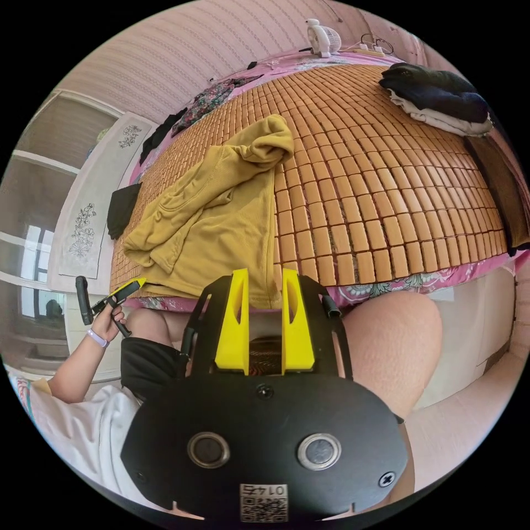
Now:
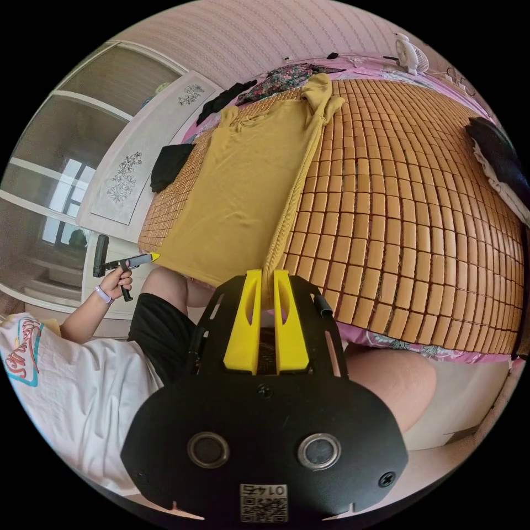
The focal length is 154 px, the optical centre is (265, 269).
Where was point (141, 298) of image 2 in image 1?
[125, 343]
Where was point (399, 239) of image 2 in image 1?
[335, 194]
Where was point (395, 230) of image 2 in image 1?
[329, 188]
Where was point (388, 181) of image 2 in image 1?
[311, 152]
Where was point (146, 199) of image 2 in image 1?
[107, 248]
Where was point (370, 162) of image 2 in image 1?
[292, 143]
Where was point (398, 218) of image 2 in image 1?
[329, 178]
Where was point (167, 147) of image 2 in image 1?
[117, 192]
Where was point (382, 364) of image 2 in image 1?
[370, 314]
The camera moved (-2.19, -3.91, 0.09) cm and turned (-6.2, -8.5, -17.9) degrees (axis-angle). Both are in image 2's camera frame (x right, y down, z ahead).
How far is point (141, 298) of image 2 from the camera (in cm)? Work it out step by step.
Match in image 1: (125, 343)
Lens distortion: too large to triangulate
Estimated depth ≈ 36.0 cm
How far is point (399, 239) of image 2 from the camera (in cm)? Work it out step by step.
Match in image 1: (335, 194)
Lens distortion: too large to triangulate
Estimated depth ≈ 14.1 cm
